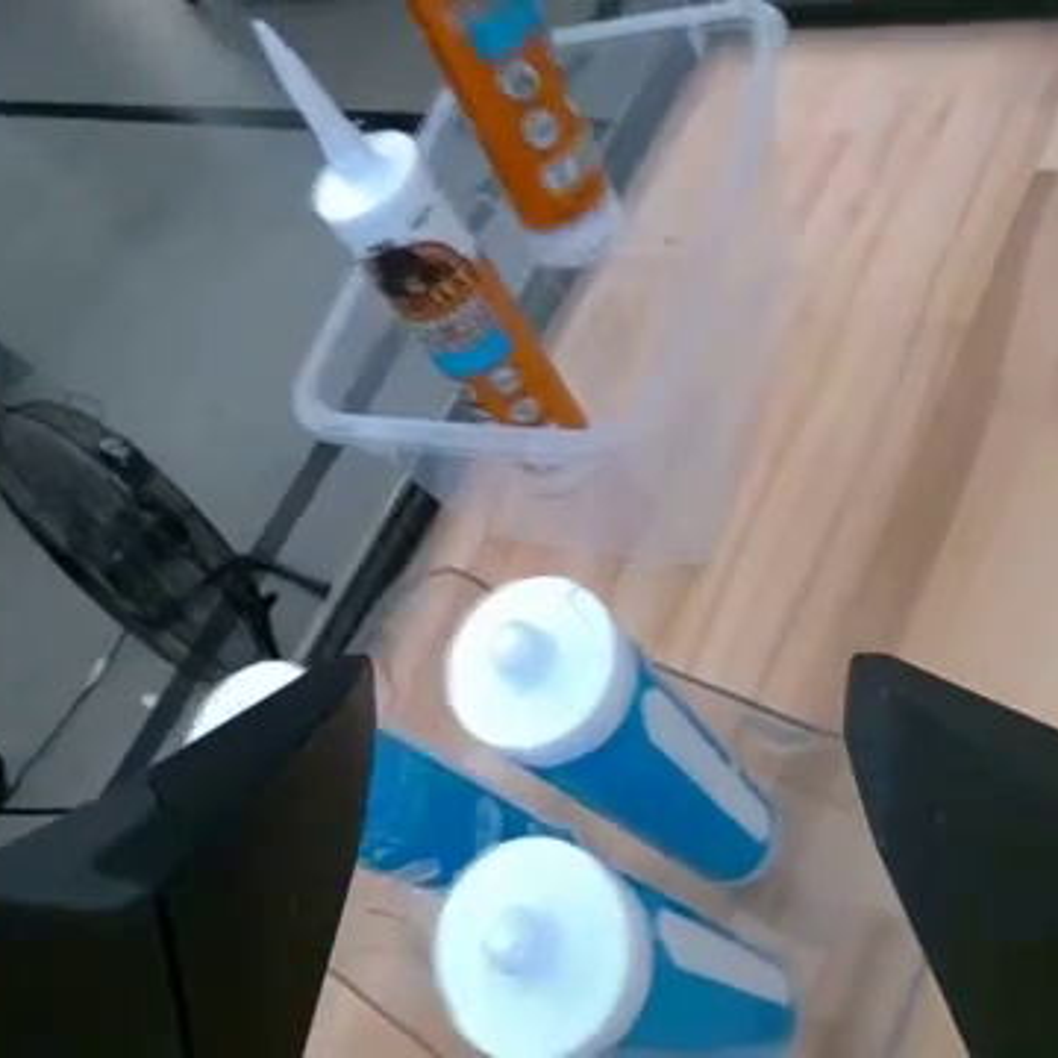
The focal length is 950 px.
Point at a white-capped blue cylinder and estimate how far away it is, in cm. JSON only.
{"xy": [559, 695], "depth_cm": 23.6}
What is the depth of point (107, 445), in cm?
138.0
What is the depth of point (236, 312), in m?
2.320
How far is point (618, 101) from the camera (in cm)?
51.5
